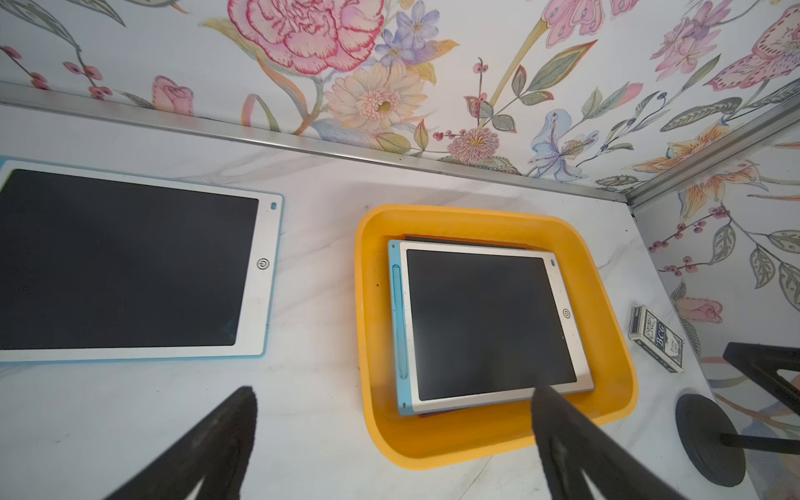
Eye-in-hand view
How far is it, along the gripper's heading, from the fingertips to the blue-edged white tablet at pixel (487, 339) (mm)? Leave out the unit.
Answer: 209
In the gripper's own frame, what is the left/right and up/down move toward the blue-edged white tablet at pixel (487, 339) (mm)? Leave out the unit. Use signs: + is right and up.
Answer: (118, -179)
